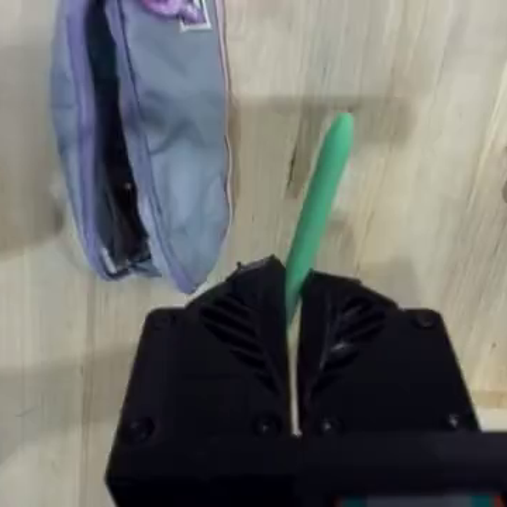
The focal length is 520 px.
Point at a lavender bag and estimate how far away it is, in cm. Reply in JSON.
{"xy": [138, 134], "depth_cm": 26.6}
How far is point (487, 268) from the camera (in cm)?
40.9
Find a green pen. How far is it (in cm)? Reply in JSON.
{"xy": [314, 211], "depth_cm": 19.2}
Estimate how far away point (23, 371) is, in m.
0.40
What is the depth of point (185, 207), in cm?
29.7
